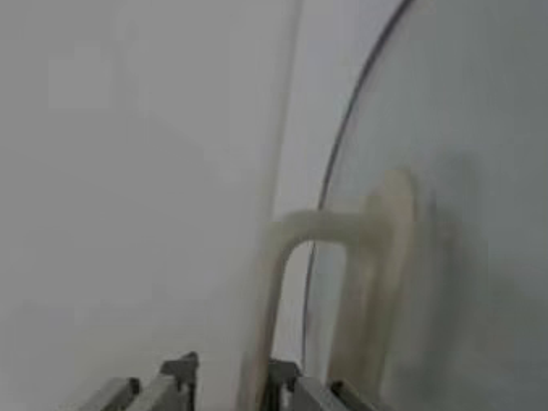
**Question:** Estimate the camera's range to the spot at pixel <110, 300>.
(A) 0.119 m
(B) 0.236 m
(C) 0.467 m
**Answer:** C

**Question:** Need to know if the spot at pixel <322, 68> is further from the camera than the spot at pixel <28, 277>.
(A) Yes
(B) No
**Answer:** B

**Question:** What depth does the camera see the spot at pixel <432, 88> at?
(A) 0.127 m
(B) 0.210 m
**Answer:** B

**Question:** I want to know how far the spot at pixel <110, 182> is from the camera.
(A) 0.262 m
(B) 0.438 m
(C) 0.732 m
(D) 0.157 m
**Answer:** B

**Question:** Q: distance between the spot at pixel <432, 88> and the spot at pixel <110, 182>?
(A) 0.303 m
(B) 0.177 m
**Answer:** A

